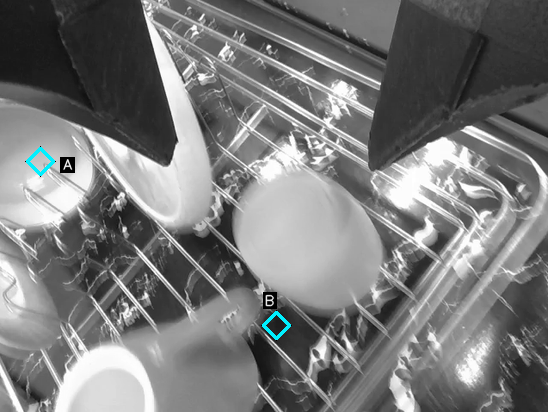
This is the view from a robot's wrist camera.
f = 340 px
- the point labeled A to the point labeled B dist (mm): 280
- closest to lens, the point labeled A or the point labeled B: point labeled B
